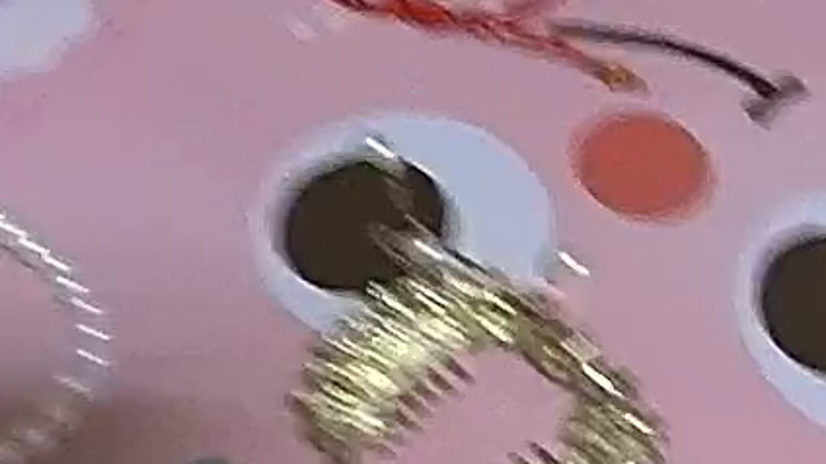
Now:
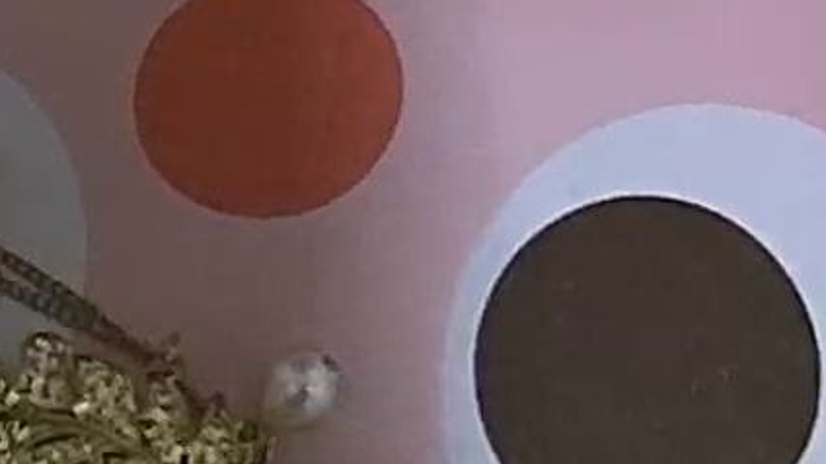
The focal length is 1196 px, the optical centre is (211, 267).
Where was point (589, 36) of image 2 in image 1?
[800, 158]
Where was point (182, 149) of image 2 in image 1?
[601, 185]
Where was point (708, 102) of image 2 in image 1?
out of view
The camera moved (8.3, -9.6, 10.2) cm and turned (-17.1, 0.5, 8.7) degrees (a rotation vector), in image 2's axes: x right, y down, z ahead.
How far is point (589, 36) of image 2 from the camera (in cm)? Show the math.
Same point in image 1: (800, 158)
Lens distortion: too large to triangulate
Estimated depth: about 14.3 cm
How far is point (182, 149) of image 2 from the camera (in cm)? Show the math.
Same point in image 1: (601, 185)
Lens distortion: too large to triangulate
Estimated depth: about 14.9 cm
